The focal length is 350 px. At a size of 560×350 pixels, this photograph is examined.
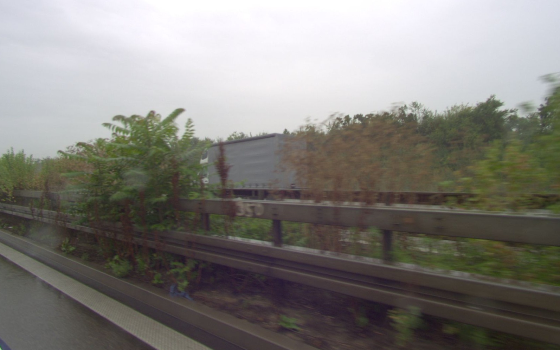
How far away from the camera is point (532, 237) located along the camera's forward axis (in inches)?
89.1

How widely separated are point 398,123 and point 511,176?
1.42 metres

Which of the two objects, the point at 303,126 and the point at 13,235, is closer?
the point at 303,126

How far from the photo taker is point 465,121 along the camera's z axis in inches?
992

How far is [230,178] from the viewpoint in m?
5.01

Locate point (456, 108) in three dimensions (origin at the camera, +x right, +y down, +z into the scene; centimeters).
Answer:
(1305, -479, 2611)

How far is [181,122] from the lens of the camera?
17.2 ft

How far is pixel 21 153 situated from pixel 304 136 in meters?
12.3

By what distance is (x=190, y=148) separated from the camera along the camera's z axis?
223 inches

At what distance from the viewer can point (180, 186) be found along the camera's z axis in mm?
5210

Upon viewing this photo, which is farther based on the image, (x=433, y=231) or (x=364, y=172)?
(x=364, y=172)

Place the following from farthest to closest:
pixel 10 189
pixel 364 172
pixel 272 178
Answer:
pixel 10 189
pixel 272 178
pixel 364 172

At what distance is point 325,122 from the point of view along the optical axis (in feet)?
14.5

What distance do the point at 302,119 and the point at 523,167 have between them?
269cm

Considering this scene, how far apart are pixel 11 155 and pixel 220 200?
11.8 metres

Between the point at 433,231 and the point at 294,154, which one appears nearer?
the point at 433,231

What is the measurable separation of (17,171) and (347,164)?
1171 centimetres

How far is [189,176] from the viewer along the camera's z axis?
15.8 feet

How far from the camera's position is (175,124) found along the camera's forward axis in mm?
4404

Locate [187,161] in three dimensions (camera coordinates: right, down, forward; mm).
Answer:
(-1397, -204, 5303)

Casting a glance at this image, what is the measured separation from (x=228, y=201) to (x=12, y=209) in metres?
9.38

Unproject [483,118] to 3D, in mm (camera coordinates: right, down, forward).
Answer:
(14402, -3898, 24946)

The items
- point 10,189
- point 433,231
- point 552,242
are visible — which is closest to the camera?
point 552,242
